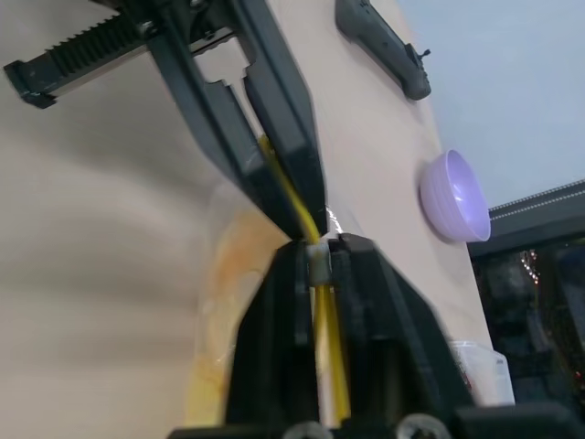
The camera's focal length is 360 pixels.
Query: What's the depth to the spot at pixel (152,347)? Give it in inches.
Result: 7.1
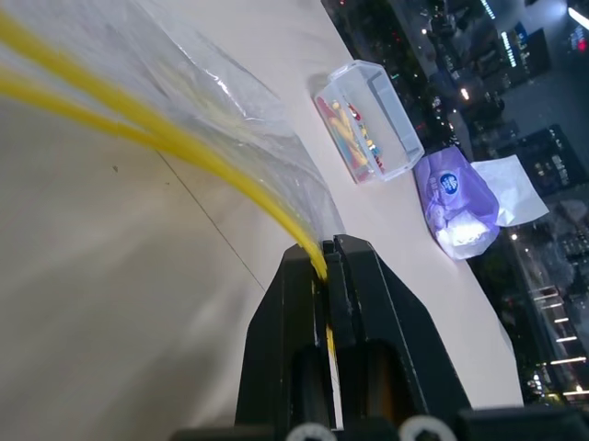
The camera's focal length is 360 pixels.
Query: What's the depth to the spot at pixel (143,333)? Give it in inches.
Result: 4.5
